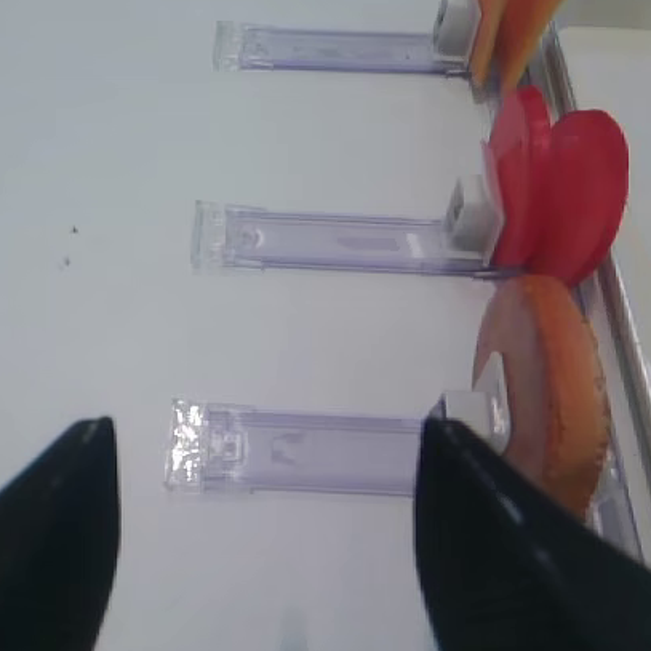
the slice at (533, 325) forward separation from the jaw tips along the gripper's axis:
13.2 centimeters
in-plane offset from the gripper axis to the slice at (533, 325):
9.0 centimeters right and 4.3 centimeters down
